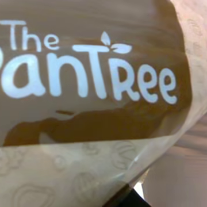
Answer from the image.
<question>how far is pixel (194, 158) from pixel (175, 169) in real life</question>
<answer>2.0 cm</answer>
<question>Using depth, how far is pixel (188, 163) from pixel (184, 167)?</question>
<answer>0.5 cm</answer>
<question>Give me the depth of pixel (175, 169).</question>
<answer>18.8 cm</answer>
